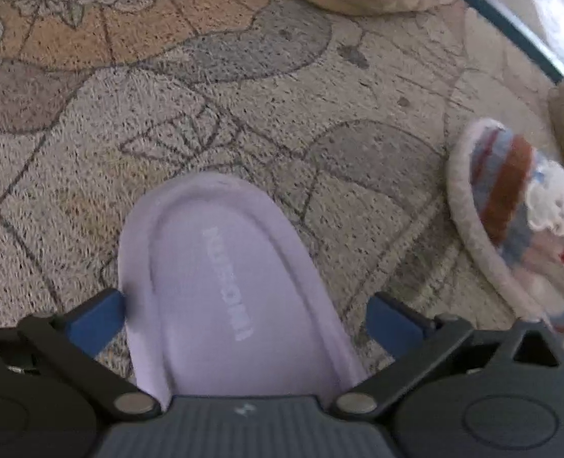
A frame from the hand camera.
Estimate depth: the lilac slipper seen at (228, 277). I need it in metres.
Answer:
0.140 metres
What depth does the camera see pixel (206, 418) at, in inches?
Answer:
2.3 inches
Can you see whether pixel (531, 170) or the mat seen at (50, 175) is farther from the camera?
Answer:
pixel (531, 170)
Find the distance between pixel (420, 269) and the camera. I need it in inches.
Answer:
9.2 inches
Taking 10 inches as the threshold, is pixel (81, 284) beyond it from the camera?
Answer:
no
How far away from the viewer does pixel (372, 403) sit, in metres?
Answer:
0.065 metres
